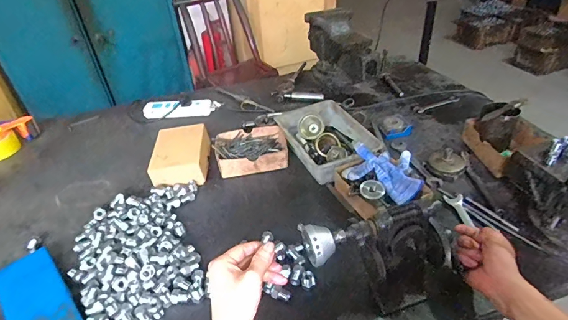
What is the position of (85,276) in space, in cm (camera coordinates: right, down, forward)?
(-35.0, 20.5, 62.6)

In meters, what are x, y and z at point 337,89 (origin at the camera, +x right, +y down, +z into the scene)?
(0.176, -0.231, 1.167)

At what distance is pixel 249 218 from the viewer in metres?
0.75

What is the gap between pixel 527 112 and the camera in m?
2.33

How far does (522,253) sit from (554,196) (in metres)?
0.12

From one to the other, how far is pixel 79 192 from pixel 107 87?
160.0cm

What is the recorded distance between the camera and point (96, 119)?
3.474 ft

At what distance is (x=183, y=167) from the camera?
2.642 feet

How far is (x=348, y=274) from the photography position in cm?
60.4

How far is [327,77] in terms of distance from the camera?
1.20 metres

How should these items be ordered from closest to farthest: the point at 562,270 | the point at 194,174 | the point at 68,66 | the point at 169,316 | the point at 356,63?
the point at 169,316, the point at 562,270, the point at 194,174, the point at 356,63, the point at 68,66

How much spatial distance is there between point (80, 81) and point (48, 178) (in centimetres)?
155.7

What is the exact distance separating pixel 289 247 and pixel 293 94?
611 millimetres

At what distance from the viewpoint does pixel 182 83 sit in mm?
2332

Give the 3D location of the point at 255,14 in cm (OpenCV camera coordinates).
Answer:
(-18.4, -94.7, 229.9)

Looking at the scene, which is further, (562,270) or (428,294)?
(562,270)

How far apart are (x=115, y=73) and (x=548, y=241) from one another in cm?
226.1

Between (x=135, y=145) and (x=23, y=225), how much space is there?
1.018 ft

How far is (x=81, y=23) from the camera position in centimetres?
198.7

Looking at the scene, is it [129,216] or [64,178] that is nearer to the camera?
[129,216]

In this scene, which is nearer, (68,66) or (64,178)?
(64,178)

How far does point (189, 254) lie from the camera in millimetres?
646

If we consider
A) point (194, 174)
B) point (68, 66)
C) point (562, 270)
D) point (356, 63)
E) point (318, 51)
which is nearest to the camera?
point (562, 270)
